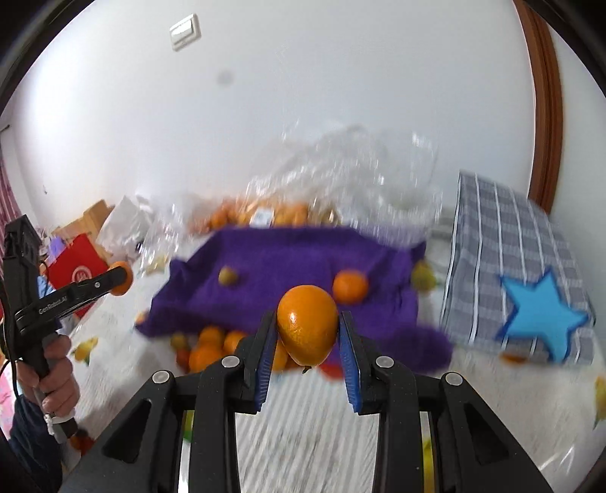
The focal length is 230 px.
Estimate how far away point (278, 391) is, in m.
0.196
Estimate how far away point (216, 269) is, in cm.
37.6
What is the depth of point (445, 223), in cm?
37.4
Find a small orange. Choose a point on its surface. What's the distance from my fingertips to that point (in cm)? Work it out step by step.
Where the fingertips would meet: at (309, 322), depth ≈ 12.9 cm
Small orange: at (350, 284), depth ≈ 26.1 cm
Forward = object depth − fingertip depth = 26.1 − 12.9 = 13.2 cm
Right of the fingertips ≈ 4.7 cm
Down from the fingertips ≈ -0.6 cm
Total distance = √(forward² + right² + down²) = √(13.2² + 4.7² + (-0.6)²) = 14.0 cm
